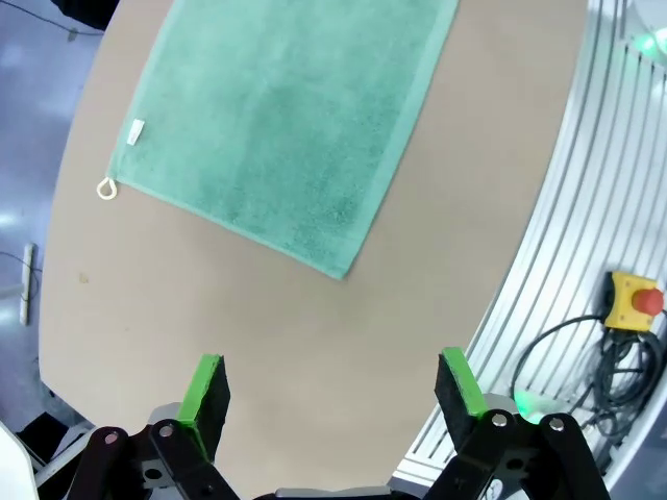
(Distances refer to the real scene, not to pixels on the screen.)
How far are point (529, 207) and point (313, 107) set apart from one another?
24.9 cm

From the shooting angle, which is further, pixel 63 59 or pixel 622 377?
pixel 63 59

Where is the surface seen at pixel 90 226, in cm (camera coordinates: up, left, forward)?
(4.2, 33.6, 44.8)

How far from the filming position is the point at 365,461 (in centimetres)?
42.8

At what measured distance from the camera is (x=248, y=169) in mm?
397

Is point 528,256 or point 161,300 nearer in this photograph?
point 161,300

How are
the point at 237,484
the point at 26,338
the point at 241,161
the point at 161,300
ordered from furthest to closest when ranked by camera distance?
the point at 26,338, the point at 237,484, the point at 161,300, the point at 241,161

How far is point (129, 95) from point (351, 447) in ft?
1.736

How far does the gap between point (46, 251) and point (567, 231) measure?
0.789 metres

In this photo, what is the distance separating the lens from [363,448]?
426 millimetres

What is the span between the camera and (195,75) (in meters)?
0.391

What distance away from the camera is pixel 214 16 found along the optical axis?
0.376 m

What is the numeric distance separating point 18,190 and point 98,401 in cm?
181.9

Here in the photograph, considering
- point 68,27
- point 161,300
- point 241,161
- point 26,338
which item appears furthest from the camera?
point 26,338

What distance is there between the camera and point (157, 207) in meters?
0.424

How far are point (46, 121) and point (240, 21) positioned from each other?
5.851 feet

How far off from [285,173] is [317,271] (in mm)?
109

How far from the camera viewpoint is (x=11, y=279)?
5.402ft

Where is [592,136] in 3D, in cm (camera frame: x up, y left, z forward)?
(17.7, -38.3, 44.7)

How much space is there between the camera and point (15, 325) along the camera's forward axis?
1.703 metres

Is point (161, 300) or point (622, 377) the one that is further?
point (622, 377)

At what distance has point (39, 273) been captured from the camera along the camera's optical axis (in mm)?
1586

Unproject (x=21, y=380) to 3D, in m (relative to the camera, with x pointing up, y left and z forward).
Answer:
(-0.816, 2.052, 1.778)
